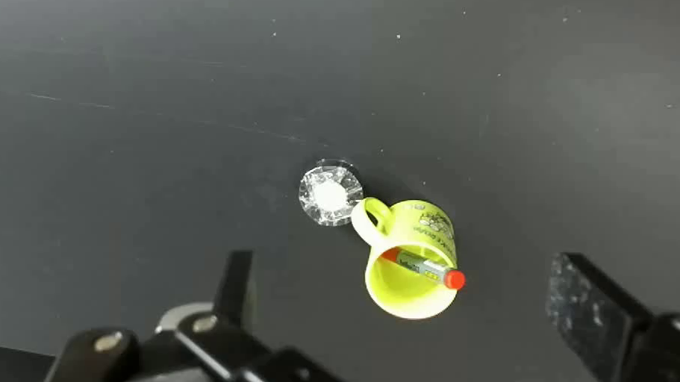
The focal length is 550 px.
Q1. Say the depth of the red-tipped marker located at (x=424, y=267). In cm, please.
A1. 52.6cm.

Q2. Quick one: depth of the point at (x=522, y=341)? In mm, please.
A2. 649mm.

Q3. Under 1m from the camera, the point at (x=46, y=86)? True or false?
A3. True.

